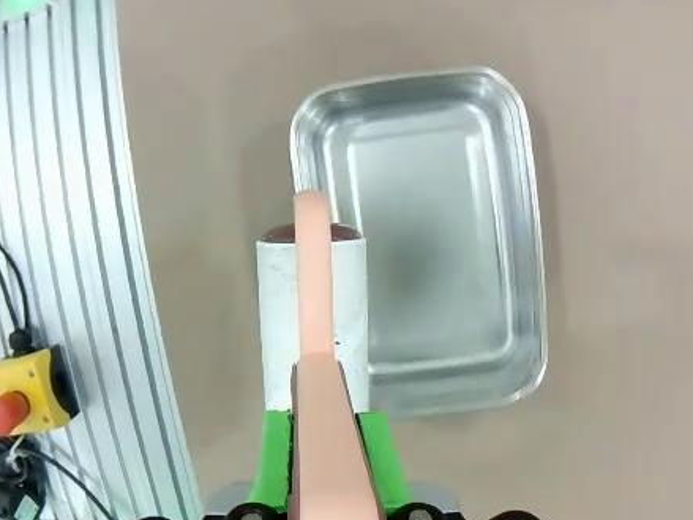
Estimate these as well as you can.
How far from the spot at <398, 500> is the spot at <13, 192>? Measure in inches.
Just about 22.4 in.
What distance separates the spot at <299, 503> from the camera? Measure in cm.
It's about 10.5 cm away.
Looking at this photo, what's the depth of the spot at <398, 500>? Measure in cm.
11.1 cm or so.
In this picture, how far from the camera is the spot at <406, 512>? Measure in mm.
Looks like 104 mm.
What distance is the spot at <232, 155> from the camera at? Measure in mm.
Looks like 359 mm.
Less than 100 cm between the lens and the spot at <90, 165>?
Yes
